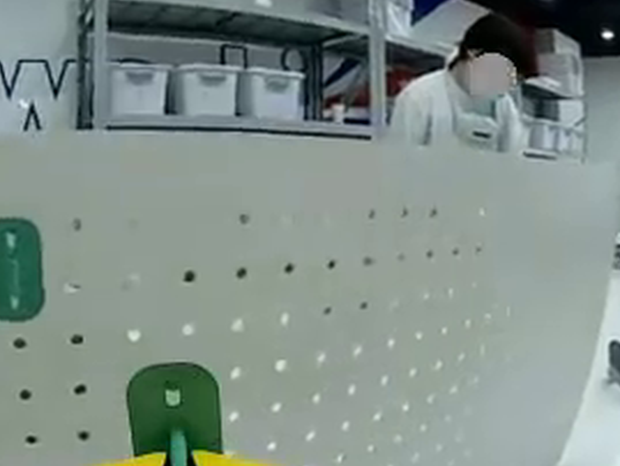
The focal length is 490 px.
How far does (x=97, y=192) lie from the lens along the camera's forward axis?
0.18m

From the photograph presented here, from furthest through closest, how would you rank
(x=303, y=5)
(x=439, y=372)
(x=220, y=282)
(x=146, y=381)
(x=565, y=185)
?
(x=303, y=5) → (x=565, y=185) → (x=439, y=372) → (x=220, y=282) → (x=146, y=381)

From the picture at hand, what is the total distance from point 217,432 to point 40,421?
0.12m

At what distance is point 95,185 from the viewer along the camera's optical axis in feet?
0.60

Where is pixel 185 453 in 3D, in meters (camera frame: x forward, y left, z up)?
(0.111, 0.028, -0.056)

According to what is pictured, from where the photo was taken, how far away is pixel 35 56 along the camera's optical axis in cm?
212.0

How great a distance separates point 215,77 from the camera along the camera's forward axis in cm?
209.9

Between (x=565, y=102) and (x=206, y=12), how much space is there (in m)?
3.74

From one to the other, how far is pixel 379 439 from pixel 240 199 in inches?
7.61

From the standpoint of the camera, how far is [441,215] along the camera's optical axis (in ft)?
0.97

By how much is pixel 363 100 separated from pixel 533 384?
2.89 meters

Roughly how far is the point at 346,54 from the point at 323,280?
3131mm

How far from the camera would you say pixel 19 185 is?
16.6 cm

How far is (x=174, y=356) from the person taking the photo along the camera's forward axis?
216mm

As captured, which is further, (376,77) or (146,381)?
(376,77)

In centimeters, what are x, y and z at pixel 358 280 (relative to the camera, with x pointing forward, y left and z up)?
(26.7, -2.7, -2.6)

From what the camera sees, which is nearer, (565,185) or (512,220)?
(512,220)

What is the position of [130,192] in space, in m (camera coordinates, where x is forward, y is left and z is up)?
(0.192, 0.074, 0.017)

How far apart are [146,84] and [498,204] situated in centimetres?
191.3

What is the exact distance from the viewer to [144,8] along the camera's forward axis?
1.97 meters

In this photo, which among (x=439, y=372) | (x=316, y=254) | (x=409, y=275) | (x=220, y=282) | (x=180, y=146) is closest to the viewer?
(x=180, y=146)

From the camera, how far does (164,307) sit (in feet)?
0.69

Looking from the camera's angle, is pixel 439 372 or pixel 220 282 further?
pixel 439 372
